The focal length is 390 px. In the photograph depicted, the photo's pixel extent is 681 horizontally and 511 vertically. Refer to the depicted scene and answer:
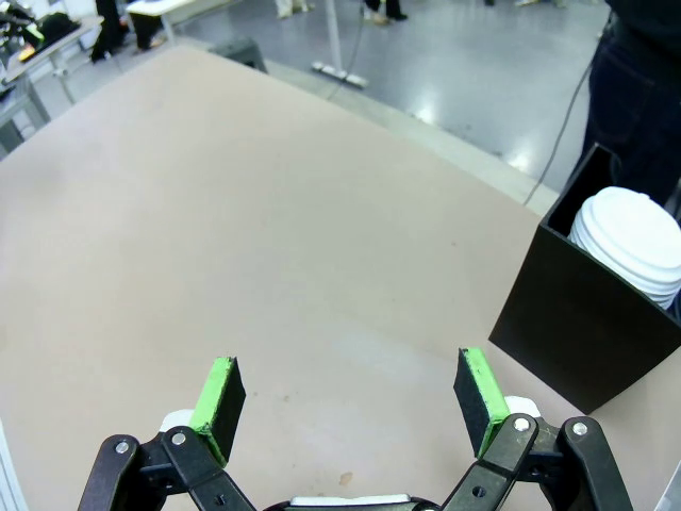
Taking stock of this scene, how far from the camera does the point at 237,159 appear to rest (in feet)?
1.587

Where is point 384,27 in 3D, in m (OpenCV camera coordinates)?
(0.380, -2.062, 2.926)

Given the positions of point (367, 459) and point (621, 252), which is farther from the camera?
point (367, 459)

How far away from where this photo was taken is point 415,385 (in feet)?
0.948

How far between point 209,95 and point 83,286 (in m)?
0.399

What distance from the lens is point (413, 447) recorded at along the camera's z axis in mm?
261

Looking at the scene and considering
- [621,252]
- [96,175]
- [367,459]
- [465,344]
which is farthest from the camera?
[96,175]

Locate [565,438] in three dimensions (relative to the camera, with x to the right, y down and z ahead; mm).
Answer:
(58, 45, 81)

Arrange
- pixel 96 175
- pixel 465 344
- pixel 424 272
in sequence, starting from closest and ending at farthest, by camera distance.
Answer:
pixel 465 344 < pixel 424 272 < pixel 96 175

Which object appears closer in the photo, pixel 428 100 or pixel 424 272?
pixel 424 272

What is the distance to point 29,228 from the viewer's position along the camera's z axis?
0.476 m

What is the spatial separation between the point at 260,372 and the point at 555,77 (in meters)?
2.910

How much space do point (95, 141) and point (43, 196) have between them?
0.145 m

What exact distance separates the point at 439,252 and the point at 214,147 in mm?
343

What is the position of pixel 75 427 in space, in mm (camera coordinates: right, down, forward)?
(-255, 156, 288)

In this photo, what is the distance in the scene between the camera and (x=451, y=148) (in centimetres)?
183.1

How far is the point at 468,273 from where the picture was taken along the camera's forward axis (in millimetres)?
343

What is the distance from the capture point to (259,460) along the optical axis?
26.6 centimetres

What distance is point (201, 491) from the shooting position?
0.073 metres

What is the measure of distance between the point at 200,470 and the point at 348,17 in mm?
3901

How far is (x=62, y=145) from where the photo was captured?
618 mm

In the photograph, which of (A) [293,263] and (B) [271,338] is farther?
(A) [293,263]

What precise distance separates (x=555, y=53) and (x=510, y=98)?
43.15 inches
